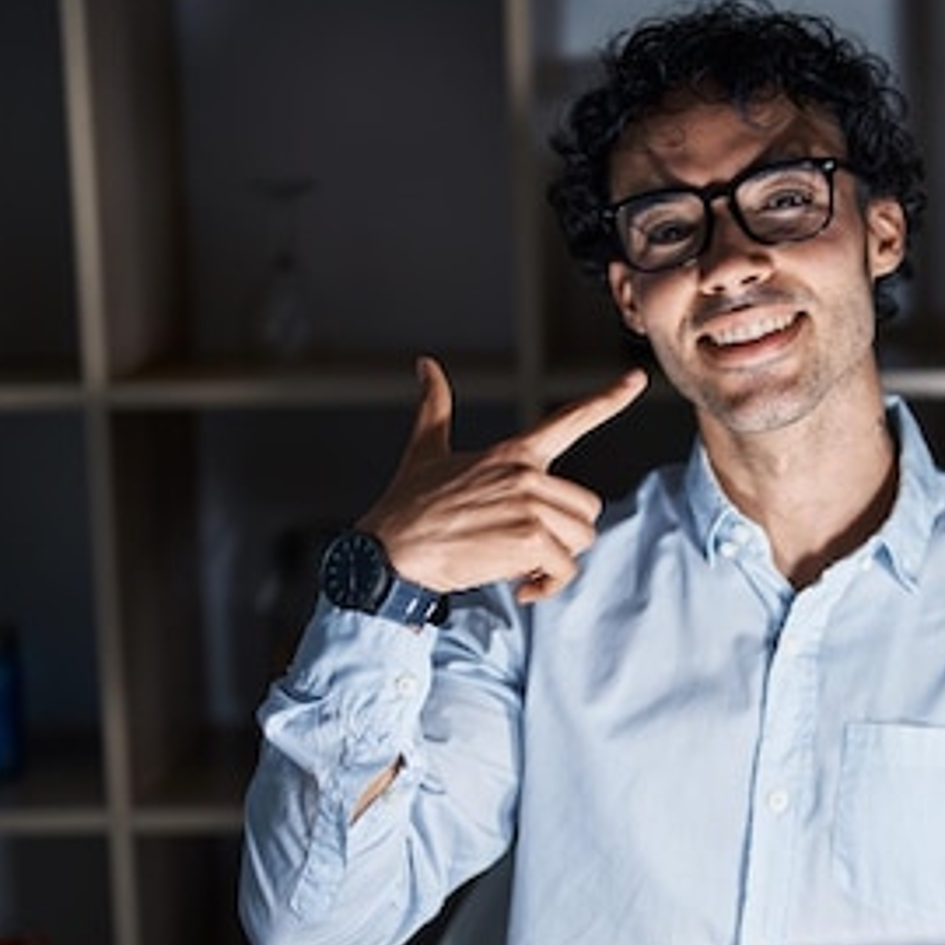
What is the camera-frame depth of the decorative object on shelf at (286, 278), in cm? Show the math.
Edge pixels: (285, 177), (282, 359)
Physical size parallel to the image plane ~ 19.5 cm
Apparent size = sqrt((285 - 282)**2 + (359 - 177)**2) = 182 px
Focal length ~ 2900 px
Distance = focal length * physical size / apparent size = 2900 * 19.5 / 182 = 310.7 cm
